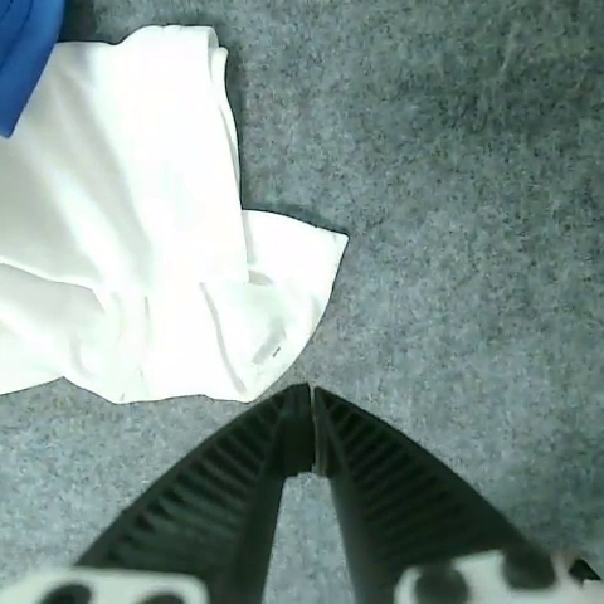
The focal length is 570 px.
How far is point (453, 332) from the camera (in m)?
0.227
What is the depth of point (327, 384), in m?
0.235
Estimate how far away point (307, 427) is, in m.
0.125
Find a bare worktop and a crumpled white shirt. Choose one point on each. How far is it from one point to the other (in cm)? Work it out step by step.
Bare worktop: at (549, 252), depth: about 21.7 cm
Crumpled white shirt: at (97, 252), depth: about 19.6 cm
Gap in the image plane: about 16.3 cm
Depth gap = 21.7 - 19.6 = 2.1 cm
Straight-line distance = sqrt(gap in the image plane^2 + depth gap^2) = sqrt(16.3^2 + 2.1^2) = 16.4 cm
